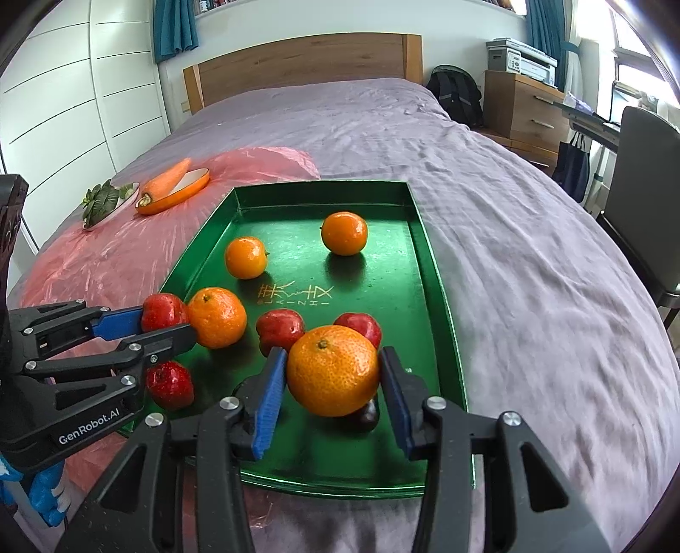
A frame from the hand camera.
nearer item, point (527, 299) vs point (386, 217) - point (527, 299)
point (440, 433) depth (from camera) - 6.0 centimeters
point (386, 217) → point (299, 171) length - 16.8 centimeters
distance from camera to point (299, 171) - 37.0 centimeters
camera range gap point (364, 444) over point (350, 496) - 4.2 centimeters
